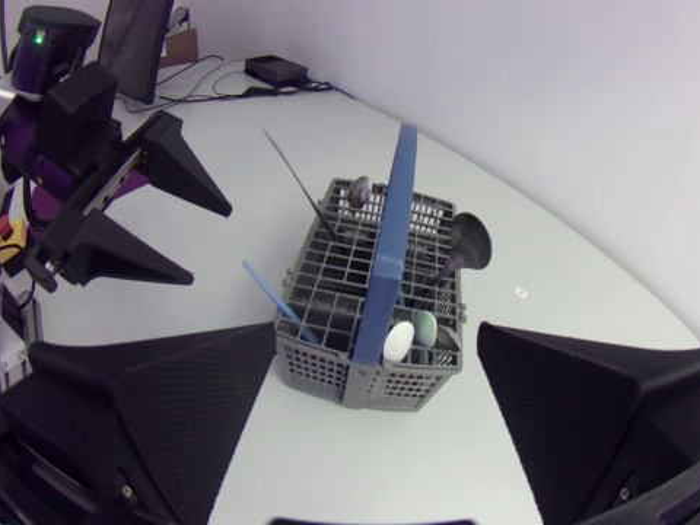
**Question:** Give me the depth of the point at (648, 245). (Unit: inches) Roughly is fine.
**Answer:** 18 in

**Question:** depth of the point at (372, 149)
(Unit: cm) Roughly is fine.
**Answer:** 69 cm

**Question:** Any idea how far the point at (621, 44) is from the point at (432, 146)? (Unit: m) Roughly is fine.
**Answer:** 0.50 m

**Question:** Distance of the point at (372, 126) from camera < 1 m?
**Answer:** yes

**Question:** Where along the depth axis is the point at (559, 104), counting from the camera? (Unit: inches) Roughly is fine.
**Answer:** 19 in

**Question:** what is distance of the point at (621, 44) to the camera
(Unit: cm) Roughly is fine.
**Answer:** 33 cm

